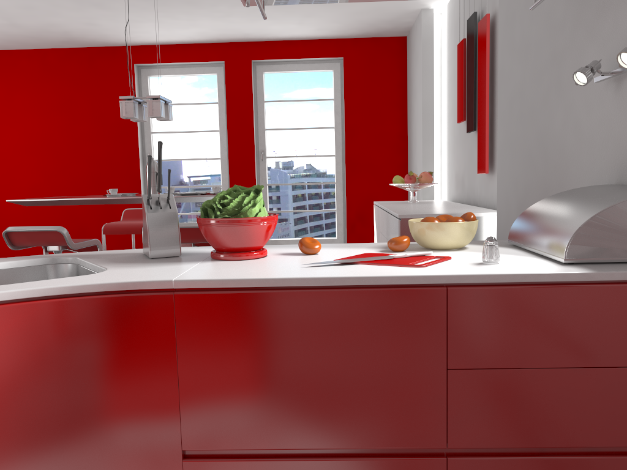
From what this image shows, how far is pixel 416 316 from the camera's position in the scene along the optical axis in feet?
3.90

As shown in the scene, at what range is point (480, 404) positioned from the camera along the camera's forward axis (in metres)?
1.21

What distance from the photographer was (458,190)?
14.9 ft

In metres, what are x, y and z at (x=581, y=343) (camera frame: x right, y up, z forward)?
(0.59, -0.24, 1.18)

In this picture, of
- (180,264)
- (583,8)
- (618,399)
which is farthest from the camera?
(583,8)

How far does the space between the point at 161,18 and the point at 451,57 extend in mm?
2647

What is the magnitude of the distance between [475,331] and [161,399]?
716 mm

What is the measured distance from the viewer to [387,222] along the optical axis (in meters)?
3.71

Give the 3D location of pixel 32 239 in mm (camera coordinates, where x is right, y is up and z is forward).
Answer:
(-1689, -28, 3267)

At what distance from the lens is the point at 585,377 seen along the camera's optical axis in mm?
1191

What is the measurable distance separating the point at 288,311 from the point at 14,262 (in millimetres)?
890

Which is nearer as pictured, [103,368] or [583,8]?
[103,368]

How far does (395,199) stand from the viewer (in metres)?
6.04

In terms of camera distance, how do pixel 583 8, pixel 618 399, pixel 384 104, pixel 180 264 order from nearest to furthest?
pixel 618 399 → pixel 180 264 → pixel 583 8 → pixel 384 104

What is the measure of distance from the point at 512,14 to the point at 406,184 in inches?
75.7

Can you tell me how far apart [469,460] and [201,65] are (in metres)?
5.66

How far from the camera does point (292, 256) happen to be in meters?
1.51

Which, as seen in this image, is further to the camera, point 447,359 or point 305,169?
point 305,169

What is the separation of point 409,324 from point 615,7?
3.85 ft

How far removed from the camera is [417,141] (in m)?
5.31

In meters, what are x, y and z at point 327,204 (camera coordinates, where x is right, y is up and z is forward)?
(0.16, 0.35, 6.19)

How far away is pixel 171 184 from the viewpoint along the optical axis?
6.23m

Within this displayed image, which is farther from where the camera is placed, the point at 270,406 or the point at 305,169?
the point at 305,169
